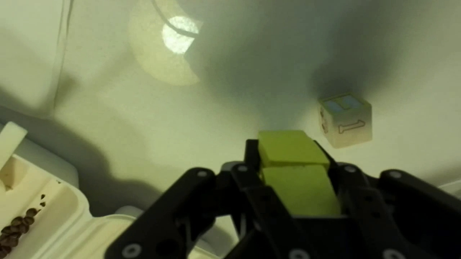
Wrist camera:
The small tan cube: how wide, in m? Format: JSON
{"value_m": 0.036}
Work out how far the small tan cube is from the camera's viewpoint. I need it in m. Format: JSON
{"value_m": 0.190}
